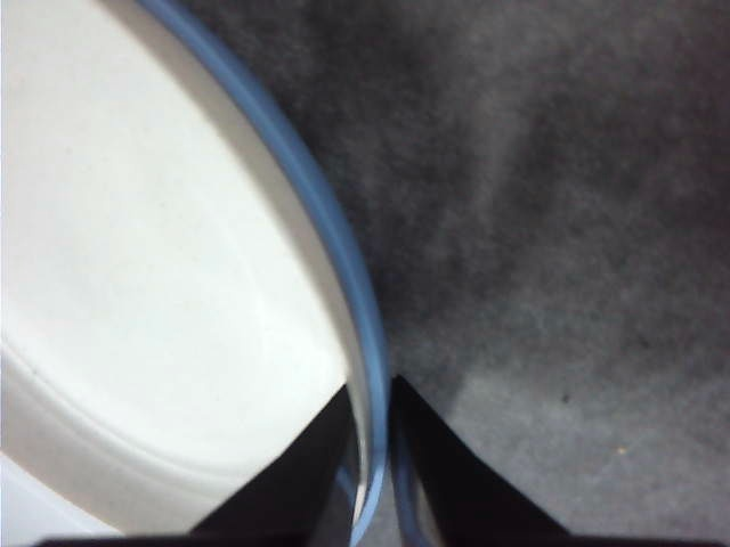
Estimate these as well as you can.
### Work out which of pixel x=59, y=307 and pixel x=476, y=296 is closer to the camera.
The nearer to the camera, of pixel x=59, y=307 and pixel x=476, y=296, is pixel x=476, y=296.

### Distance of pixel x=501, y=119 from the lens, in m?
The depth of pixel x=501, y=119 is 0.094 m.

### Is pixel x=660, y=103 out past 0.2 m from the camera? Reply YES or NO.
NO

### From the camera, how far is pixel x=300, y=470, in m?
The range from the camera to pixel x=300, y=470 is 0.081 m.

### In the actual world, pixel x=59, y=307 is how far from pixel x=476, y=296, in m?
distance from pixel x=59, y=307 to pixel x=476, y=296 is roughly 0.150 m

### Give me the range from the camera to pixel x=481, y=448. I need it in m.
From the viewpoint of this photo, pixel x=481, y=448 is 0.135 m away.

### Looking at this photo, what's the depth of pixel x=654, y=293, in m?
Pixel x=654, y=293 appears at a camera distance of 0.097 m.

